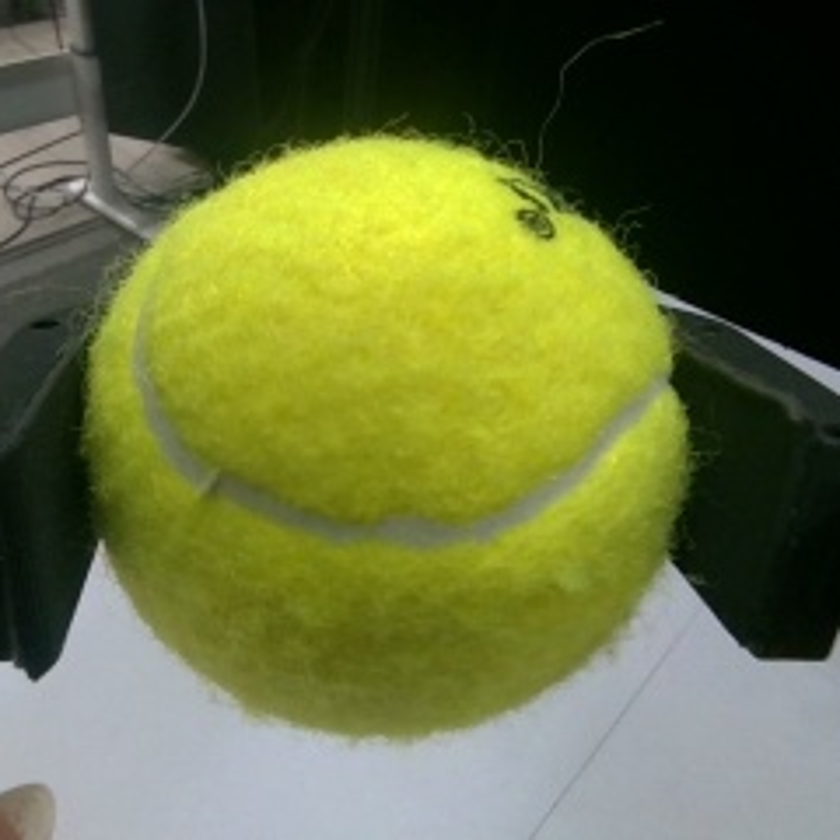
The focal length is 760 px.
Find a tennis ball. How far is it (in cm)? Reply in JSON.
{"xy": [383, 439], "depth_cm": 7.4}
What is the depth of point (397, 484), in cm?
7.5
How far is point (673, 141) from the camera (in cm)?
104.1
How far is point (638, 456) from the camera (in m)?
0.082
